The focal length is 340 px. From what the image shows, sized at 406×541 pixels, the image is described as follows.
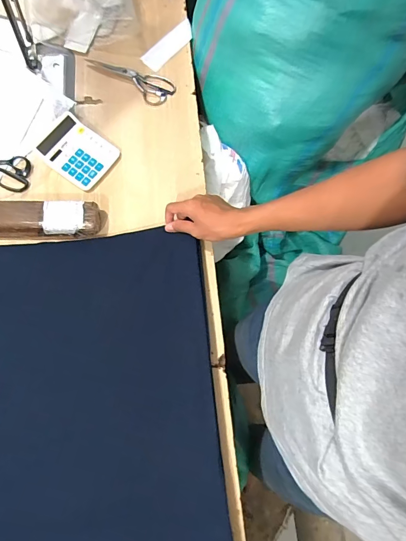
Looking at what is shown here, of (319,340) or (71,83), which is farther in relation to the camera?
(71,83)

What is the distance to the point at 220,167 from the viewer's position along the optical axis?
0.841 meters

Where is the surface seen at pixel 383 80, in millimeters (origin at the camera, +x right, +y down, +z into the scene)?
(349, -386, 760)

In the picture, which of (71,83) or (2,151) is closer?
(2,151)

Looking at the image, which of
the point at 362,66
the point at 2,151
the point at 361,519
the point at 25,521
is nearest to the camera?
the point at 361,519

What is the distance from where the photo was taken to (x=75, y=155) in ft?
2.165

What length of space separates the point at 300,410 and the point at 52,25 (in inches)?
36.54

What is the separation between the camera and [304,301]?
479 mm

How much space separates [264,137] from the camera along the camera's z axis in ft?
2.620

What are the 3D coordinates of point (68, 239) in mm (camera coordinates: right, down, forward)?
(-263, -60, 620)

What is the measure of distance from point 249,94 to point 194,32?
0.747ft

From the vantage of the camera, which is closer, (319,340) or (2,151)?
(319,340)

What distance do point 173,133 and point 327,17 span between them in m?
0.335

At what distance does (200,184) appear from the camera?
71.1cm

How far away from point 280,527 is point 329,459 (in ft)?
3.457

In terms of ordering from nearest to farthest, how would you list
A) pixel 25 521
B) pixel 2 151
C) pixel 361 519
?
pixel 361 519 < pixel 25 521 < pixel 2 151

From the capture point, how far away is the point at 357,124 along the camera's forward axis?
97.0 centimetres

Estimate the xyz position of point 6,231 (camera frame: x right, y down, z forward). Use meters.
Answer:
(-0.374, -0.076, 0.590)

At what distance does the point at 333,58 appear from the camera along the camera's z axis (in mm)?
702

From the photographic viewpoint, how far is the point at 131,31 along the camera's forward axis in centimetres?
78.3

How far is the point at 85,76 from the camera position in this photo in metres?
0.754

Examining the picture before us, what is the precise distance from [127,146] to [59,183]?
0.540 feet

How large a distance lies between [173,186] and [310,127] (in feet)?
1.077
